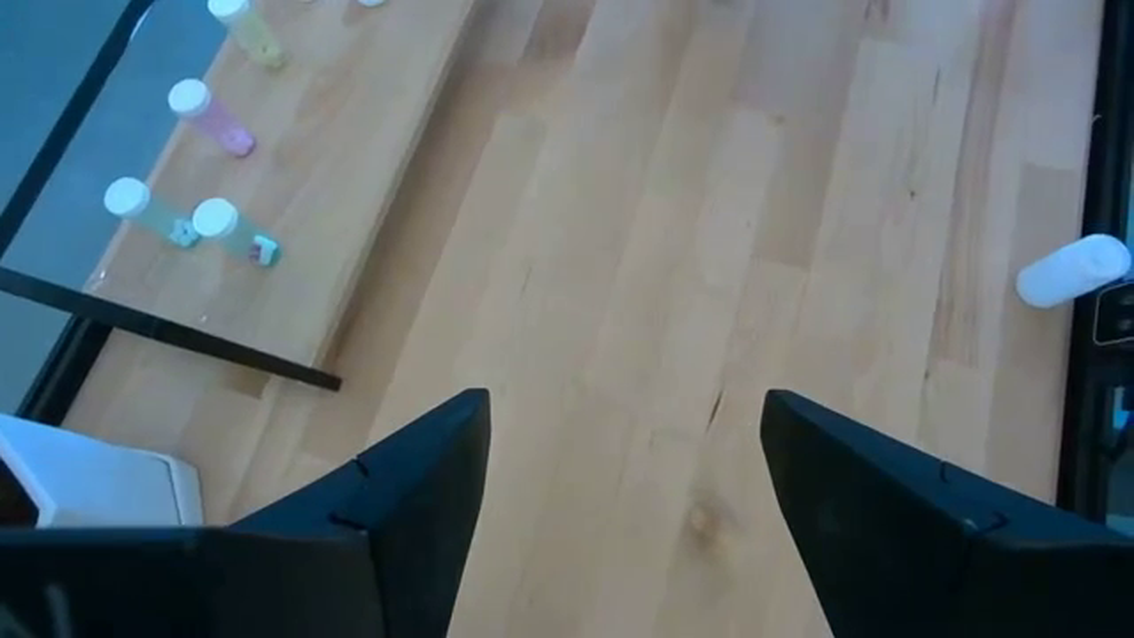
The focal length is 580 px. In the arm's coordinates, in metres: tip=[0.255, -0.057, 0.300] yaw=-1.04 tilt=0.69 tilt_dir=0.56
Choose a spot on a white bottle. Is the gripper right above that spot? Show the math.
White bottle: pixel (1088, 263)
Where the gripper would land: (598, 501)
Gap right in the picture ≈ 0.318 m
Gap up in the picture ≈ 0.144 m
Picture right, in the arm's axes = (cos(yaw), sin(yaw)) = (cos(-1.04), sin(-1.04)) = (0.506, -0.862)
Picture up, in the arm's axes = (-sin(yaw), cos(yaw)) = (0.862, 0.506)
Move = gap right · picture right + gap up · picture up = 0.318 · (0.506, -0.862) + 0.144 · (0.862, 0.506) = (0.285, -0.201) m
Target = tip + move = (0.255, -0.057) + (0.285, -0.201) = (0.540, -0.258) m
Distance to move = √(0.285² + (-0.201)²) = 0.349 m
Lined up (within 0.02 m)? 0.349 ≥ 0.02, so no
